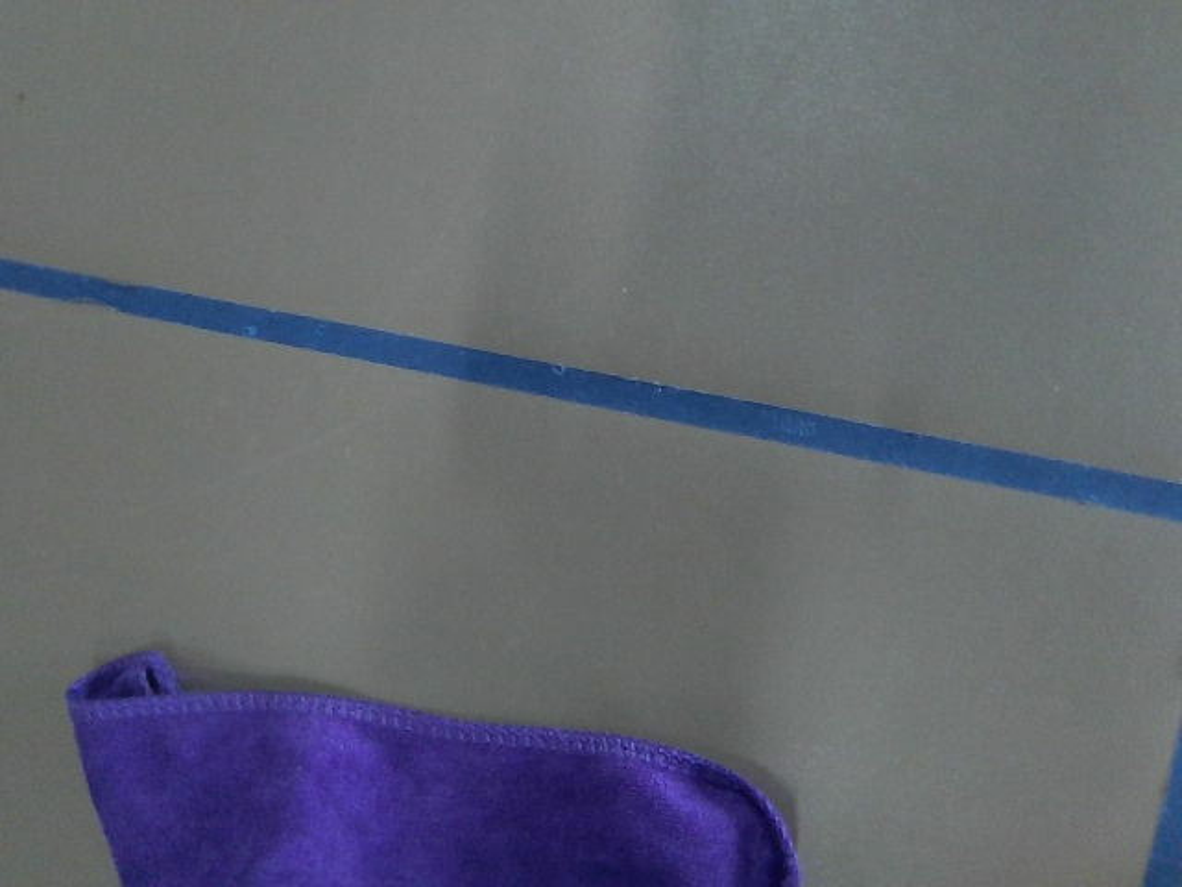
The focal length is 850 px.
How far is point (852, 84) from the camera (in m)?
0.238
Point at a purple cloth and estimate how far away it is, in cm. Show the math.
Pixel: (244, 789)
Edges: (85, 769), (726, 769)
Size in the image = 726 - 85 = 641 px
Actual size: about 19.8 cm
Distance = focal length * actual size / size in the image = 850 * 19.8 / 641 = 26.3 cm
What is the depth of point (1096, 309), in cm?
23.1
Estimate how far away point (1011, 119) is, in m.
0.233
